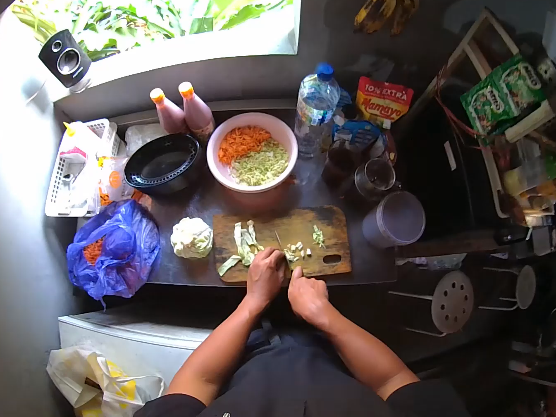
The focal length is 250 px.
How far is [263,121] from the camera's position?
2.212 ft

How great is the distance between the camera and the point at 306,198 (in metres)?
0.69

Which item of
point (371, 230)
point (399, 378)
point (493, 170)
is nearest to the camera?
point (399, 378)

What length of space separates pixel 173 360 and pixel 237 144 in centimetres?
58.9

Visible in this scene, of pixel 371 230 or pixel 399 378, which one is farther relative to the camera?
pixel 371 230

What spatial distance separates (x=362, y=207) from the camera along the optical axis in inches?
28.71

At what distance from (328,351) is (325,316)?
3.01 inches

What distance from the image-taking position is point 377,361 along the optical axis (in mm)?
362

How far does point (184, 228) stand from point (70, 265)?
1.140 feet

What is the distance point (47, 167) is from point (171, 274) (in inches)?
20.42

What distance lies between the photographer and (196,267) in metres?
0.63

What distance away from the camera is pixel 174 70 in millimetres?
554

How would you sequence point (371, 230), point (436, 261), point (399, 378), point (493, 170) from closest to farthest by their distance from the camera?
point (399, 378), point (493, 170), point (371, 230), point (436, 261)

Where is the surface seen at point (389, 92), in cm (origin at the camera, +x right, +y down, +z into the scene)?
(27.5, -28.3, 52.9)

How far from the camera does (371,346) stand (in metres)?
0.38

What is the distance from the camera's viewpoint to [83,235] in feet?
1.75

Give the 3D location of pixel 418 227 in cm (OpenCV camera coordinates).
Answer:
(33.1, 4.0, 53.2)

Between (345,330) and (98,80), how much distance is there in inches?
34.61

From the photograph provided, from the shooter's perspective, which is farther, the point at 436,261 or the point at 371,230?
the point at 436,261

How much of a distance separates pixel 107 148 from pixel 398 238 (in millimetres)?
802

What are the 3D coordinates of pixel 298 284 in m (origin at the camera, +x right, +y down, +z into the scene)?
(0.047, 0.167, 0.540)

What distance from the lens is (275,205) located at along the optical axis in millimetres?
682
